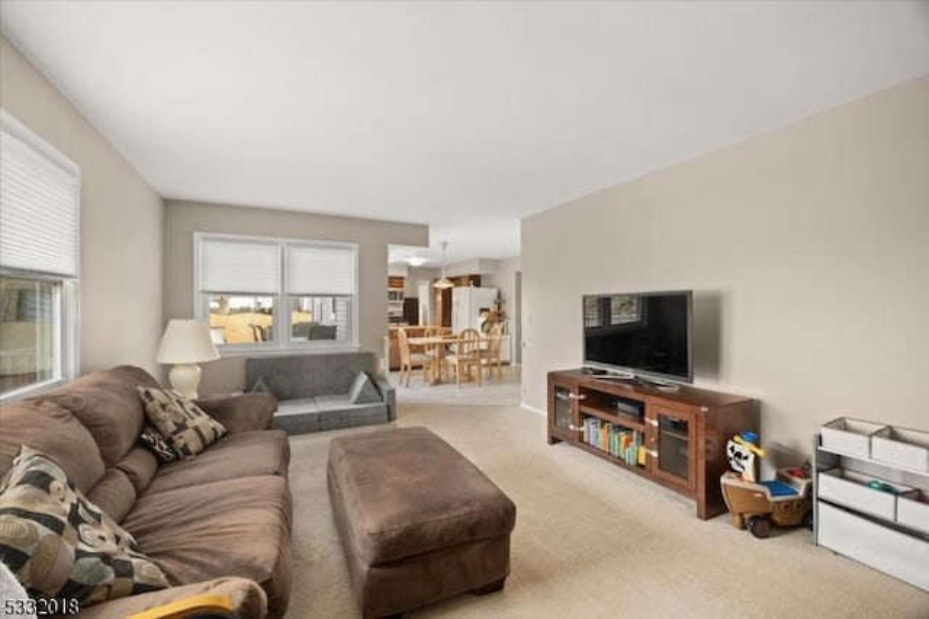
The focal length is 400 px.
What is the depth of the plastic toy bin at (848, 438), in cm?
210.9
